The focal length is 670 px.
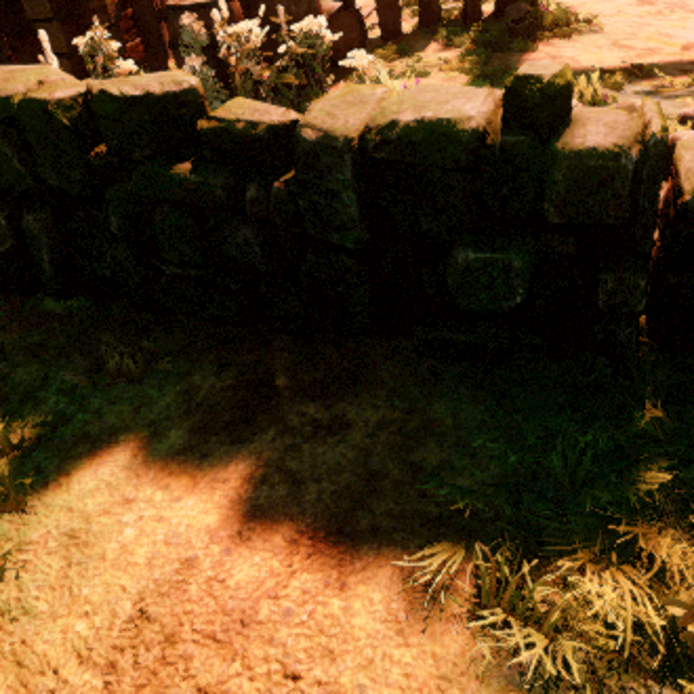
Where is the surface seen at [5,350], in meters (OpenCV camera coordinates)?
(-1.54, -0.01, 3.22)

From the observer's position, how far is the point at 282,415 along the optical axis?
2.74 m

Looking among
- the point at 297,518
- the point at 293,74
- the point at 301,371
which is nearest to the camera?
the point at 297,518

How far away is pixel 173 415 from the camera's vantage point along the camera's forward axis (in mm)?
2840

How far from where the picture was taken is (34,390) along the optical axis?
3.10 m

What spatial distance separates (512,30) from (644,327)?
5387mm

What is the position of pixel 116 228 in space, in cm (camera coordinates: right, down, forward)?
(-107, -58, 321)

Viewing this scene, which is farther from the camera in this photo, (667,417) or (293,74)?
(293,74)

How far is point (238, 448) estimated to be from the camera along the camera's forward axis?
263 centimetres

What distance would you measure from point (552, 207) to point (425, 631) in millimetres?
1360

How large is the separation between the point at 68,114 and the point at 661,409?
2.72 meters

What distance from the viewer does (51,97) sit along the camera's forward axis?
293 cm

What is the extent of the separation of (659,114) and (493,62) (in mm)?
4906

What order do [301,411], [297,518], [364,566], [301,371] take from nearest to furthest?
[364,566]
[297,518]
[301,411]
[301,371]

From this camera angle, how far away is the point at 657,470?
2.19 m

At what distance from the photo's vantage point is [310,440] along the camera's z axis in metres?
2.60

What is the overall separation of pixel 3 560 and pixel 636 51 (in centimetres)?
677

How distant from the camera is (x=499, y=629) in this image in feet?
6.31

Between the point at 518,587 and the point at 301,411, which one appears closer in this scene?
the point at 518,587

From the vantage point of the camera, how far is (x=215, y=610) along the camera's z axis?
6.98 ft

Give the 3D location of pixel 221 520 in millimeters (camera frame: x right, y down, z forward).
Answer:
(-403, 553, 2380)

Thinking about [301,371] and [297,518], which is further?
[301,371]

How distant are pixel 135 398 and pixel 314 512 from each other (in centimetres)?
106
